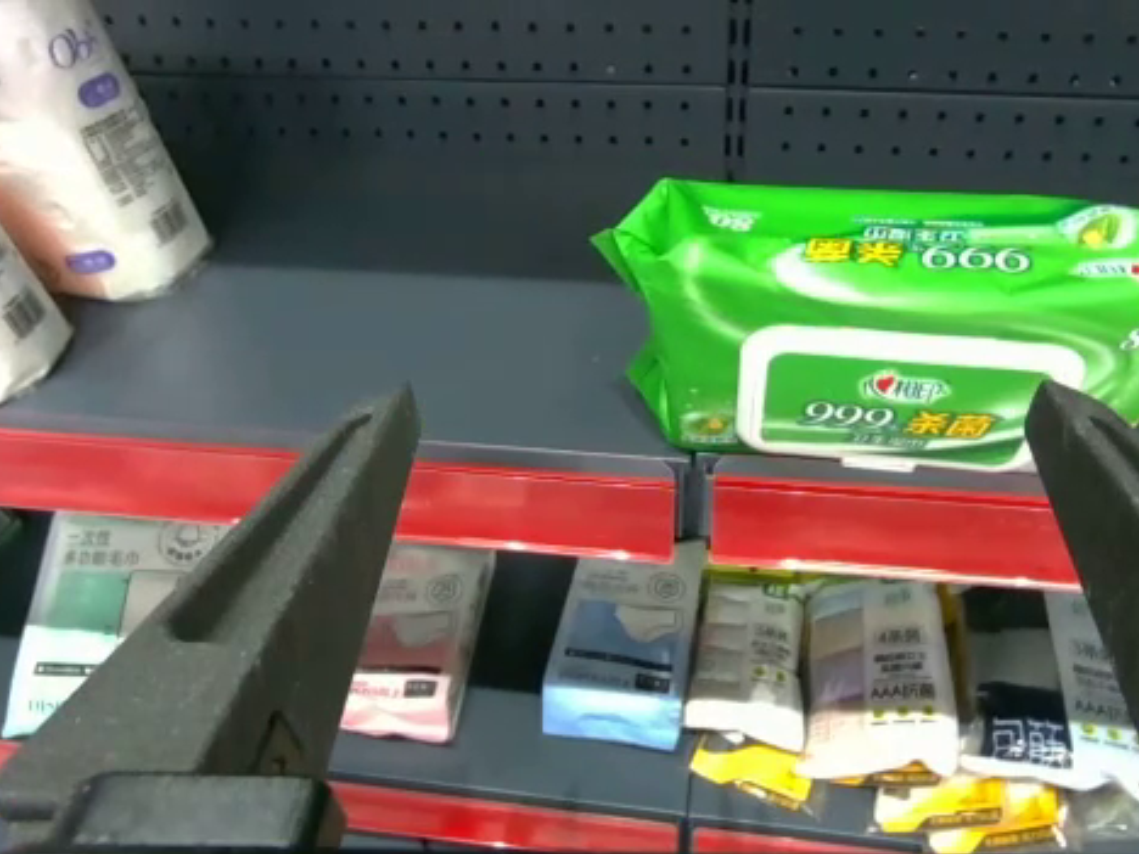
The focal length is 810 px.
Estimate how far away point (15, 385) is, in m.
0.392
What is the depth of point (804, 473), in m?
0.326
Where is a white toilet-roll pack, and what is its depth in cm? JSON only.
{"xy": [8, 64], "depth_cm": 36.4}
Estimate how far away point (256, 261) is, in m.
0.475
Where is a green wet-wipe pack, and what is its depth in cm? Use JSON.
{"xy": [867, 315], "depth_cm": 26.0}
